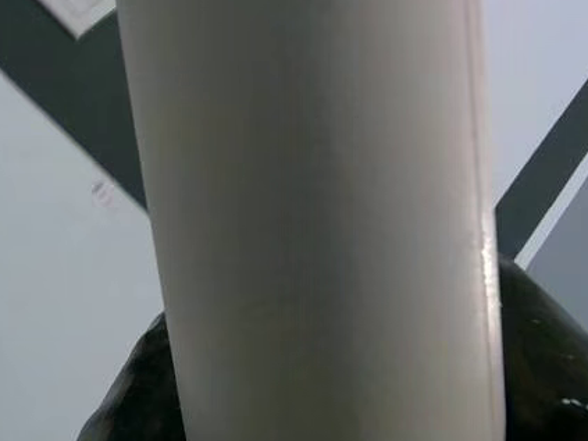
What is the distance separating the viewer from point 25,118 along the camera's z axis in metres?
0.534

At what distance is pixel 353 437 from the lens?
5.5cm

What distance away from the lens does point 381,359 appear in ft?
0.178

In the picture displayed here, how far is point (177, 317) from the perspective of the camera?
0.201 feet

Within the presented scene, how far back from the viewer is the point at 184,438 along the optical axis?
6.1cm

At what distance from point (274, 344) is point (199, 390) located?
1.1 cm

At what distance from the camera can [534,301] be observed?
0.067m

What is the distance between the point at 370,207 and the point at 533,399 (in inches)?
1.04

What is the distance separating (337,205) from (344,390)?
1.8 centimetres

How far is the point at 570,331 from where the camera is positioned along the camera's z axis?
0.063 meters

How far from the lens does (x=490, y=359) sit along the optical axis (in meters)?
0.059

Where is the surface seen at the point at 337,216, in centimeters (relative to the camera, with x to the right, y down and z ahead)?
(0.4, 0.0, 5.5)

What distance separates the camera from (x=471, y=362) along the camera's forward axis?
2.26 inches

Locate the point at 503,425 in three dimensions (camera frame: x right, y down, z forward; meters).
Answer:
(0.022, 0.022, 0.060)

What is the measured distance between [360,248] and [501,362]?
0.021 metres

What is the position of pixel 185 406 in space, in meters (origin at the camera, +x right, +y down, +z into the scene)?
(-0.012, 0.020, 0.060)
